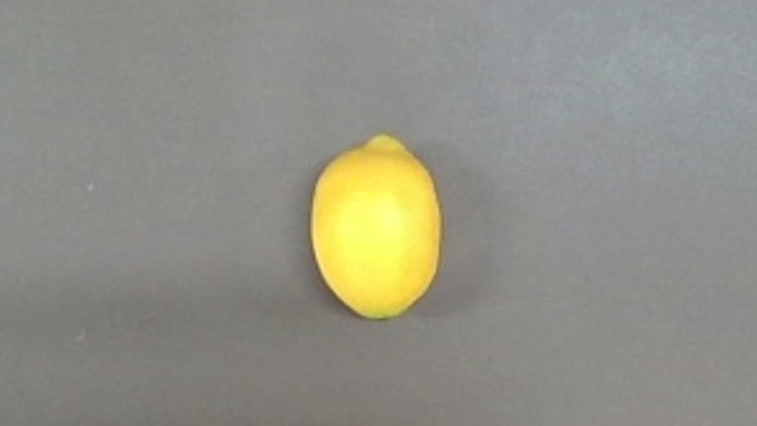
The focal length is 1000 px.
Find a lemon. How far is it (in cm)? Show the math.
Pixel: (378, 224)
Edge pixels: (375, 137), (375, 316)
Size in the image = 316 - 137 = 179 px
Actual size ≈ 9.0 cm
Depth = focal length * actual size / size in the image = 1000 * 9.0 / 179 = 50.3 cm
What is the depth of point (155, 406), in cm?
55.5
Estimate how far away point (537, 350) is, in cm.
54.7
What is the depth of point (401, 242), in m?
0.488
